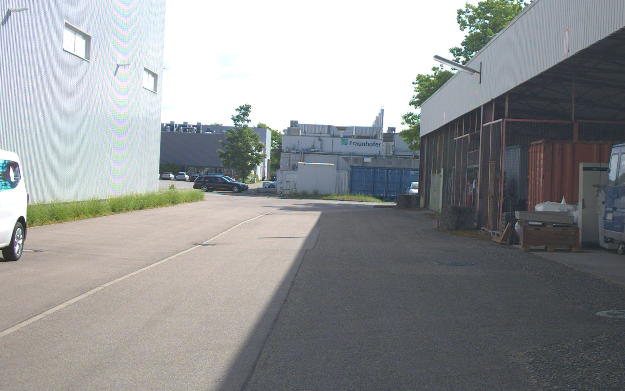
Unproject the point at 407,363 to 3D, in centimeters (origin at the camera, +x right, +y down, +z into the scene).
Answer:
(82, 144, 941)

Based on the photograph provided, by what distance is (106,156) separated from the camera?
150 ft

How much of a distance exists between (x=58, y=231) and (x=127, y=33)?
78.9 ft

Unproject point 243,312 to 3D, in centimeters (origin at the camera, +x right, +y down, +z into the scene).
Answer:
(-76, 136, 1261)

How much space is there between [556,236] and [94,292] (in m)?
12.6

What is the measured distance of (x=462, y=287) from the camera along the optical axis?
1597 centimetres

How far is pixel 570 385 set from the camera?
838cm

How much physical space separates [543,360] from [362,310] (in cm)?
361

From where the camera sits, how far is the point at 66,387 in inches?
321

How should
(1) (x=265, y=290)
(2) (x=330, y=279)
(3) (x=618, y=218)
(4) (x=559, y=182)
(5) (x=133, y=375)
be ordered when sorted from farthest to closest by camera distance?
(4) (x=559, y=182), (3) (x=618, y=218), (2) (x=330, y=279), (1) (x=265, y=290), (5) (x=133, y=375)

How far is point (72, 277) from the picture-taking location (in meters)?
15.9

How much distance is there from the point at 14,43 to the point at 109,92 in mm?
13029

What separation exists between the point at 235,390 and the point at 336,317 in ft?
13.9

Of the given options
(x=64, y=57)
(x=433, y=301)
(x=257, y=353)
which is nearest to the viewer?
(x=257, y=353)

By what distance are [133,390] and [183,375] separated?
0.69 meters

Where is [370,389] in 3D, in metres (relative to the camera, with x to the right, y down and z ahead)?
(0.44, 1.44, 8.18)

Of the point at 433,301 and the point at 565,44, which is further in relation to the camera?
the point at 565,44

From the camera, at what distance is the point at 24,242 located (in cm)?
1813

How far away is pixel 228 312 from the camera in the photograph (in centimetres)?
1257

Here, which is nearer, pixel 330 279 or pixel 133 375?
pixel 133 375

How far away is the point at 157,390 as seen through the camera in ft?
26.3

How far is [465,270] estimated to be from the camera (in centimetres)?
1900

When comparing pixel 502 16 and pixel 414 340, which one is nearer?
pixel 414 340
